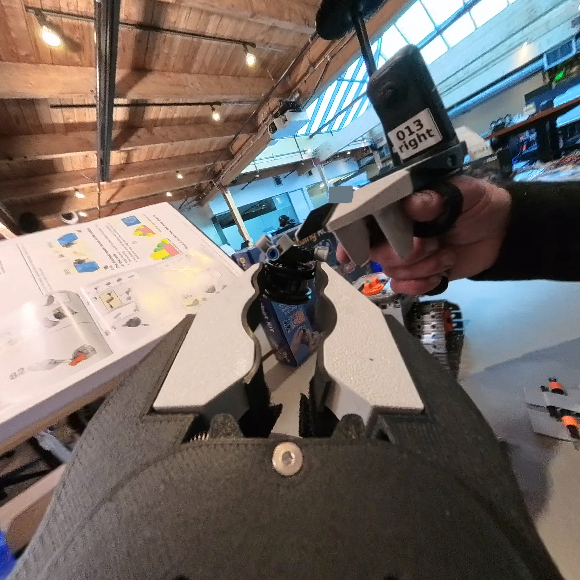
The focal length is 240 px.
Determine whether the spot at pixel (76, 78) is located at a distance greater than 63 in from the camera. Yes or no?
=> yes
Does the spot at pixel (478, 358) sit beyond the 7.5 in mark from the camera? Yes or no?
=> yes
Checking: how far is the spot at pixel (76, 78) from the spot at pixel (421, 384)? No need to be exact.
=> 164 in
farther from camera: the spot at pixel (33, 412) than the spot at pixel (421, 384)? Yes or no?
=> yes
For this image, is the spot at pixel (340, 214) less than 8 in away from the camera? Yes or no?
=> yes
What's the depth to the spot at pixel (556, 354)? No need to be exact.
=> 10 in
how far away is the spot at pixel (304, 96) from the camera in this shot
No need to be exact.
=> 171 in
